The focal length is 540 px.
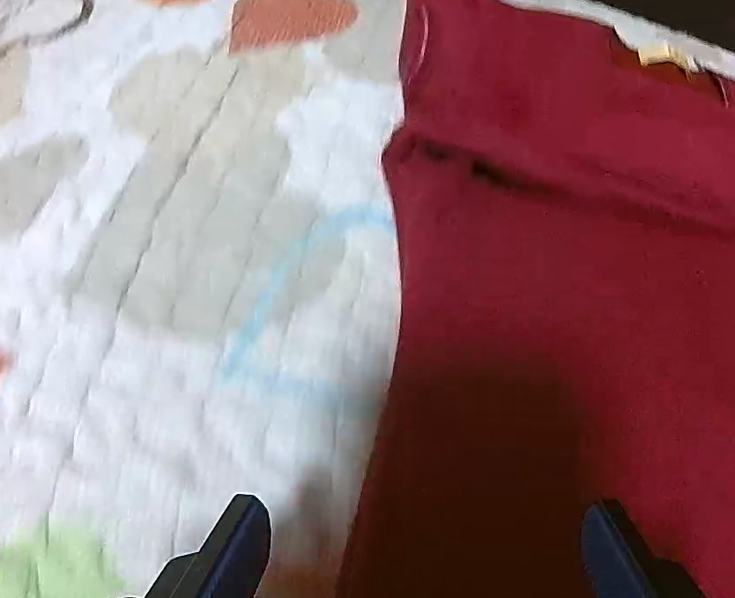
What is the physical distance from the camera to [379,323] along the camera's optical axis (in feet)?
0.665

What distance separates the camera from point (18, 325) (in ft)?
0.611

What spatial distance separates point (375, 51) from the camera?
31.5cm

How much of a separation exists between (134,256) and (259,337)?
6.8cm

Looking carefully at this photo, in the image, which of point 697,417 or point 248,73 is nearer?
point 697,417

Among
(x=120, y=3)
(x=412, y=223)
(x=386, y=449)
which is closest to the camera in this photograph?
(x=386, y=449)

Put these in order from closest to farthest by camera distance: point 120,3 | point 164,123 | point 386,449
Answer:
point 386,449, point 164,123, point 120,3

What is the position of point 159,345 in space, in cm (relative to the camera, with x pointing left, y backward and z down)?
(7.6, -18.9, 1.5)

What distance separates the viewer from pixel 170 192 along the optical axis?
23.4 cm

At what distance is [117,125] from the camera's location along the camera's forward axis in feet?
0.847

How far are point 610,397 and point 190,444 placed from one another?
146 millimetres

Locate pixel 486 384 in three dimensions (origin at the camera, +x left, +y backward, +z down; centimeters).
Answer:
(-4.0, -17.7, 2.8)

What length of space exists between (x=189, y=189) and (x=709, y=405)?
9.37 inches

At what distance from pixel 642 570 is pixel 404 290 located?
0.141m

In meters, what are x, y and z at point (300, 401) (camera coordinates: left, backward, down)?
(0.023, -0.180, 0.034)

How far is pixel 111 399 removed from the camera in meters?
0.173

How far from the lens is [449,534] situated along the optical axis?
145 mm

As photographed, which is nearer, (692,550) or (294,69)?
(692,550)

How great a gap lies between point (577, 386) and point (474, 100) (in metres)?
0.160

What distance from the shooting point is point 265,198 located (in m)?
0.238

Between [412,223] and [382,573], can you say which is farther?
[412,223]

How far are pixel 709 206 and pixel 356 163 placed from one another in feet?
0.601

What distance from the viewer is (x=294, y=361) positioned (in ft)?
0.623
